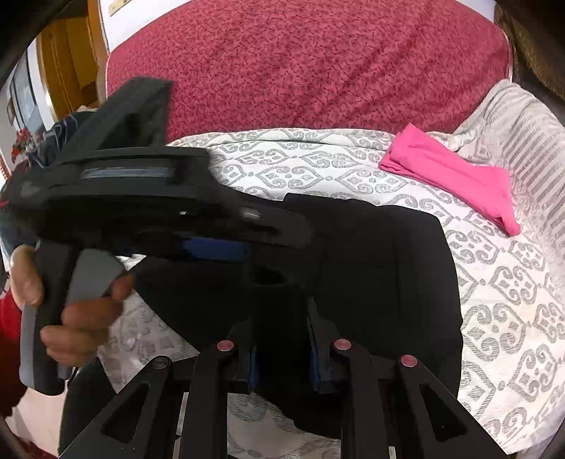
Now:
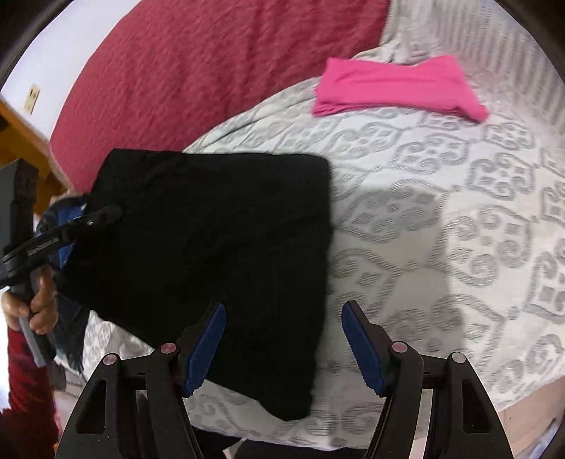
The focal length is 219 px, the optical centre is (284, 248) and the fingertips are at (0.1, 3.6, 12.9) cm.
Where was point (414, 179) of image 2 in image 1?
[455, 263]
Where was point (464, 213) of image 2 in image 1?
[484, 303]
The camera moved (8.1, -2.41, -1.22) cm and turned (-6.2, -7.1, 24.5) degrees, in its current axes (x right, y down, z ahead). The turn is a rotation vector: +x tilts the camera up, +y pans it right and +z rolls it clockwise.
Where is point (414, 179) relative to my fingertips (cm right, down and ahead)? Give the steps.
Same point in image 1: (455, 263)
Lens distortion: too large to triangulate
Estimated depth ≈ 18.1 cm
Right of the camera ≈ 12.9 cm
Down from the camera ≈ -6.8 cm
Offset = (right, down, depth) - fingertips = (12.9, -6.8, 18.1) - (0.1, 3.6, 12.9) = (12.8, -10.4, 5.2) cm
Between the fingers? no
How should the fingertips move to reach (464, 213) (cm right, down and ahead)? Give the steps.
Same point in image 1: (484, 303)
Lens distortion: too large to triangulate
Estimated depth ≈ 13.8 cm
Right of the camera ≈ 15.3 cm
Down from the camera ≈ -2.9 cm
Offset = (right, down, depth) - fingertips = (15.3, -2.9, 13.8) - (0.1, 3.6, 12.9) = (15.2, -6.5, 0.9) cm
Between the fingers? no
